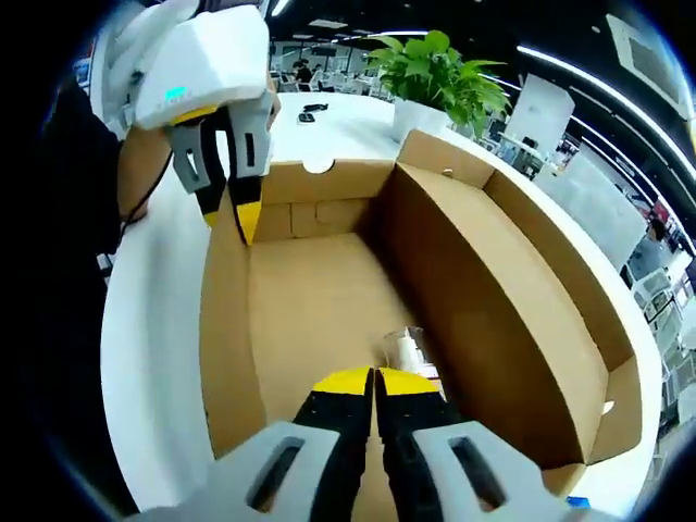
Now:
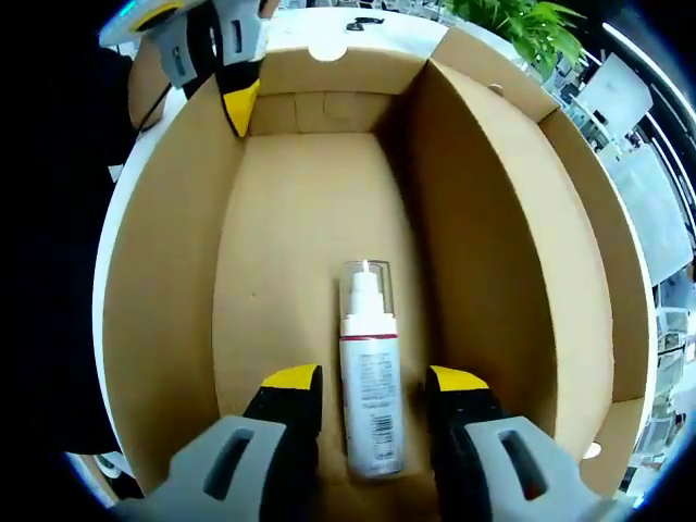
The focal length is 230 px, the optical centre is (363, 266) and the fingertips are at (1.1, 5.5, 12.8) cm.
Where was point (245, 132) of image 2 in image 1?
[251, 240]
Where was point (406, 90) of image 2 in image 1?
[380, 192]
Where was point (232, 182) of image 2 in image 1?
[248, 286]
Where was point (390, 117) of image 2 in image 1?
[369, 217]
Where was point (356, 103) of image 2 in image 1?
[341, 208]
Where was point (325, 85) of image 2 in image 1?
[318, 195]
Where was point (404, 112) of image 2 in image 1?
[379, 211]
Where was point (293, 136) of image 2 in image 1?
[289, 241]
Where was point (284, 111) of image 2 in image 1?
[280, 219]
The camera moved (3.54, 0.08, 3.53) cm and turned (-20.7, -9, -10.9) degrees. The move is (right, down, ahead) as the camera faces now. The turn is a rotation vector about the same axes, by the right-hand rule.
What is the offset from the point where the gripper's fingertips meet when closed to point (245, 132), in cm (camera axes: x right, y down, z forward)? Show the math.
In image 1: (251, 240)
Lens distortion: too large to triangulate
Depth by eye ≈ 14.3 cm
Right of the camera ≈ -9.5 cm
Down from the camera ≈ -10.8 cm
From the fingertips = (right, down, depth) - fingertips = (-9.5, -10.8, 14.3) - (1.1, 5.5, 12.8) = (-10.6, -16.3, 1.5) cm
Between the fingers? no
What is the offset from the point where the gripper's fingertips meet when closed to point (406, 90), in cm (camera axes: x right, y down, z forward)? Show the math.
In image 1: (380, 192)
Lens distortion: too large to triangulate
Depth by eye ≈ 14.4 cm
Right of the camera ≈ 3.4 cm
Down from the camera ≈ -14.2 cm
From the fingertips = (right, down, depth) - fingertips = (3.4, -14.2, 14.4) - (1.1, 5.5, 12.8) = (2.3, -19.7, 1.6) cm
Between the fingers? no
